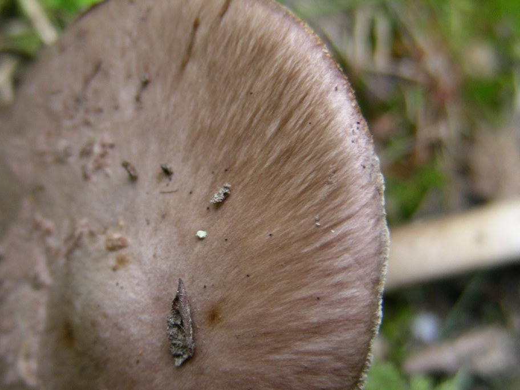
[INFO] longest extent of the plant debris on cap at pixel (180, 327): 0.012 m
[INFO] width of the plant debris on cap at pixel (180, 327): 0.003 m
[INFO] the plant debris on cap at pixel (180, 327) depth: 0.081 m
